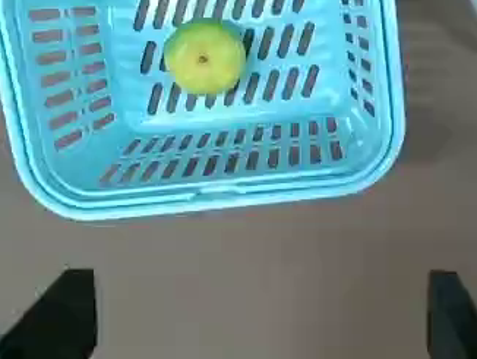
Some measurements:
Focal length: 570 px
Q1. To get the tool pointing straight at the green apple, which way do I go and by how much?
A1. 8.6 cm to the left, then 3.6 cm up

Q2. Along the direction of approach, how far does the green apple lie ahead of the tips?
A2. 41.1 cm

